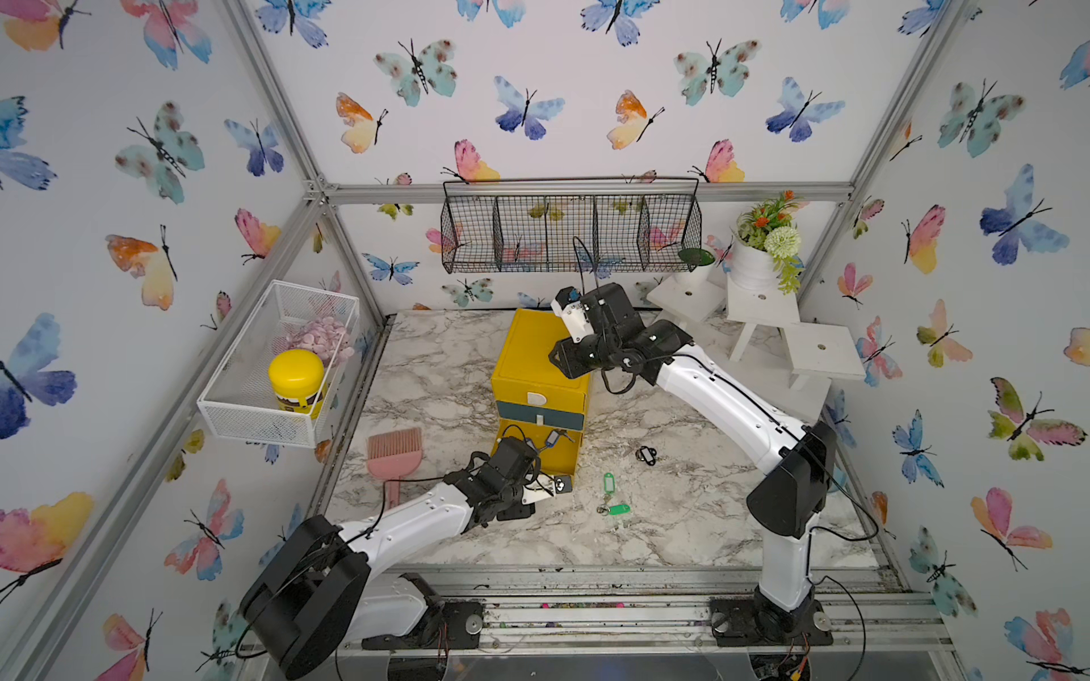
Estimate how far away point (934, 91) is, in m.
0.770
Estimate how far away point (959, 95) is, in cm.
72.0
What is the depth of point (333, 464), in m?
1.002
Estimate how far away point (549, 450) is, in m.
0.967
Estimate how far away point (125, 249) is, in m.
0.569
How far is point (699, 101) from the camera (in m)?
0.846
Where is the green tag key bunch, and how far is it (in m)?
(610, 480), 0.928 m
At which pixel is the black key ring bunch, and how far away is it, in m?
(646, 454), 0.963 m
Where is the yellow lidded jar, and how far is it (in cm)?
(296, 375), 64.6 cm
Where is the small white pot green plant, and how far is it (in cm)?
(696, 262), 105.7 cm
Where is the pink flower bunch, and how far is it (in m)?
(325, 337), 0.701 m
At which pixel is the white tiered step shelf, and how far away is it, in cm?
(795, 364), 92.9 cm
